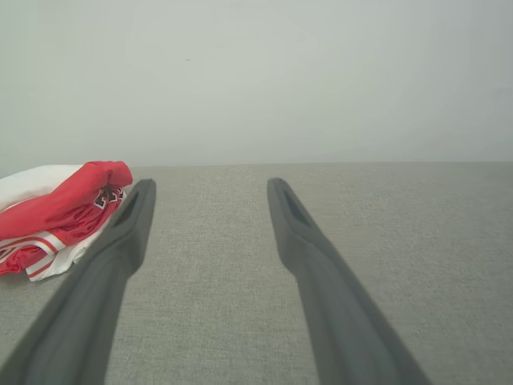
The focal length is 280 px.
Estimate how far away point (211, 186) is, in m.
0.43
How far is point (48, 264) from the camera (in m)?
0.28
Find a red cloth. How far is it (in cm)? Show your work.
Position in the image: (67, 213)
Edges: (29, 199), (58, 250)
Size in pixels = sqrt((58 - 29)^2 + (250 - 199)^2) = 59 px
Physical size ≈ 6.2 cm
Distance from the camera = focal length * physical size / size in pixels = 280 * 6.2 / 59 = 29.4 cm
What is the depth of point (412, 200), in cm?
34.6
